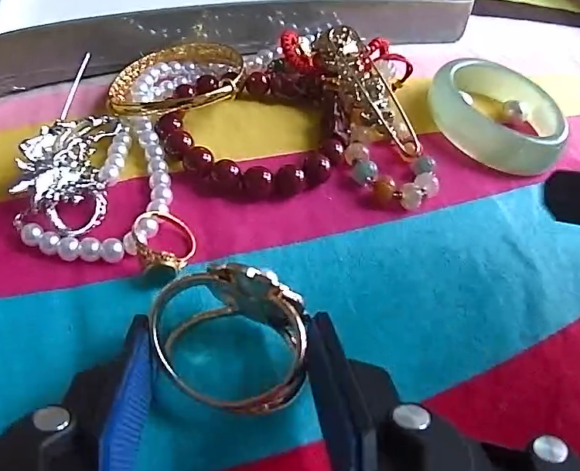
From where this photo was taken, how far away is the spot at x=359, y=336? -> It's roughly 14 cm from the lens.
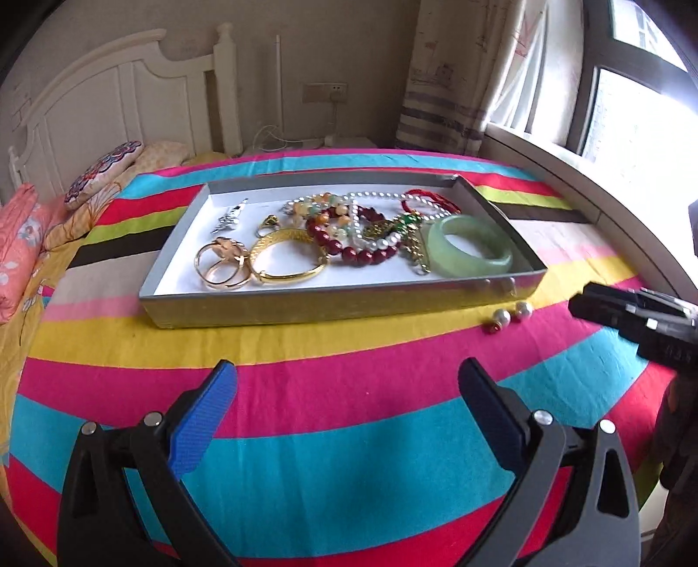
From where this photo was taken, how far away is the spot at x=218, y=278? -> It's roughly 19 cm from the lens.
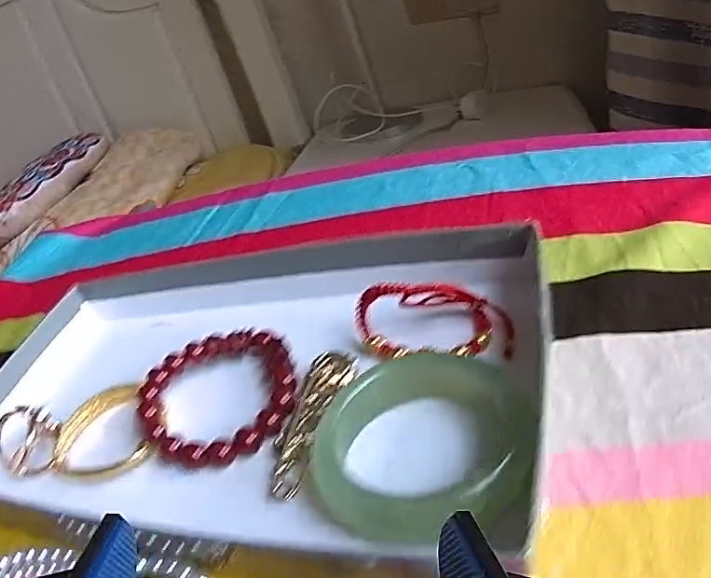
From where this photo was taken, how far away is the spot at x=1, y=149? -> It's roughly 128 cm from the lens.
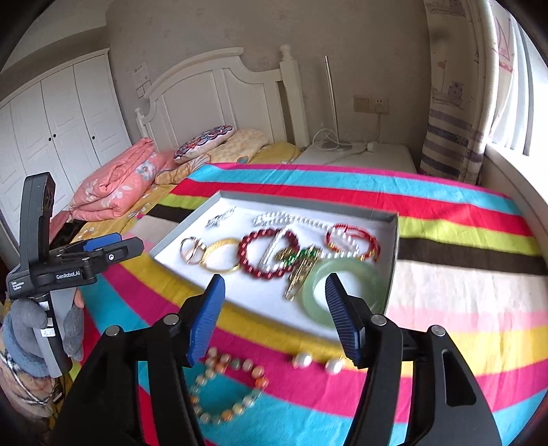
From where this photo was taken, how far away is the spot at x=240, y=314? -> It's roughly 20 cm from the lens.
